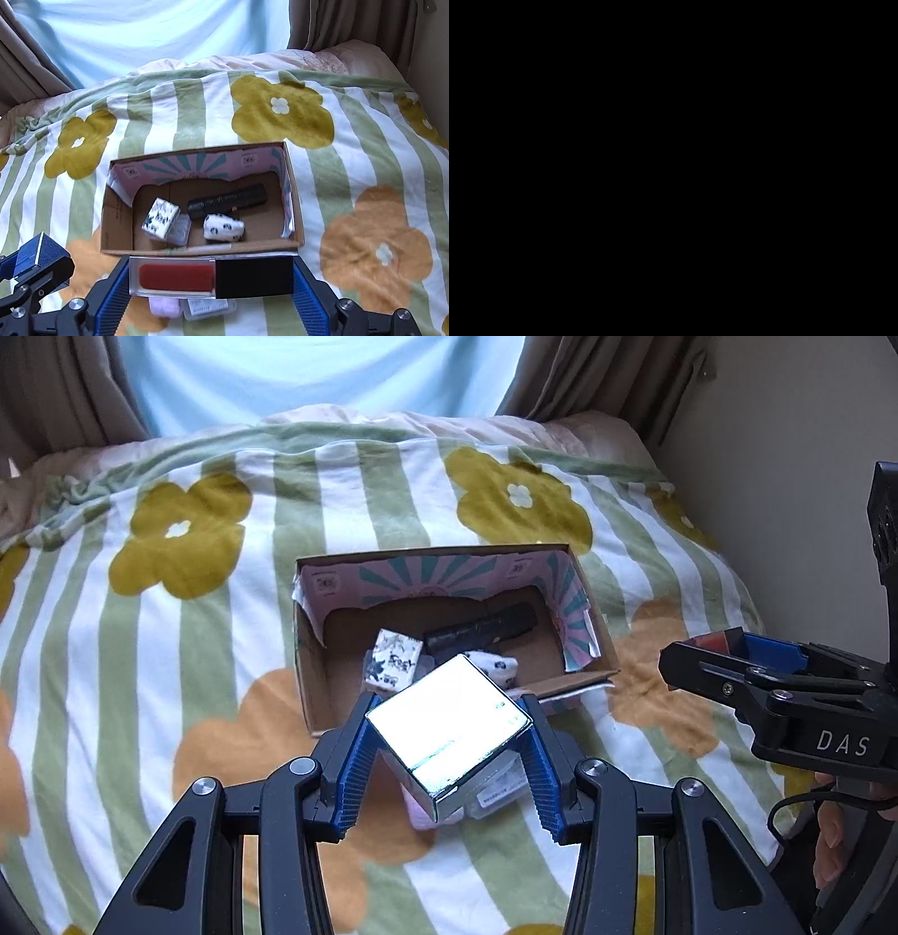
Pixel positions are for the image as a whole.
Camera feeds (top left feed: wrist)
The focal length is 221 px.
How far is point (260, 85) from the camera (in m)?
0.511
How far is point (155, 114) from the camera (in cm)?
55.3
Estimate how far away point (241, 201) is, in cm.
39.6
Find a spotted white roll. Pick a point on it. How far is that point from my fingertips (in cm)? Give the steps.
Where the fingertips would meet: pixel (211, 261), depth ≈ 12.9 cm
Spotted white roll: pixel (222, 227), depth ≈ 37.4 cm
Forward = object depth - fingertip depth = 37.4 - 12.9 = 24.5 cm
Right of the fingertips ≈ 2.1 cm
Down from the fingertips ≈ 0.9 cm
Total distance = sqrt(forward^2 + right^2 + down^2) = sqrt(24.5^2 + 2.1^2 + 0.9^2) = 24.6 cm
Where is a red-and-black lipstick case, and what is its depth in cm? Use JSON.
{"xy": [211, 275], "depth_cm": 10.1}
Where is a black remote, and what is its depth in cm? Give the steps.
Location: (227, 201)
Opposite edges: (187, 212), (266, 192)
Span in the image = sqrt((266 - 187)^2 + (212 - 192)^2) = 81 px
Actual span ≈ 14.9 cm
Depth = focal length * actual span / span in the image = 221 * 14.9 / 81 = 40.7 cm
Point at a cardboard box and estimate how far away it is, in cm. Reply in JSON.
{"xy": [109, 221], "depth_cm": 36.5}
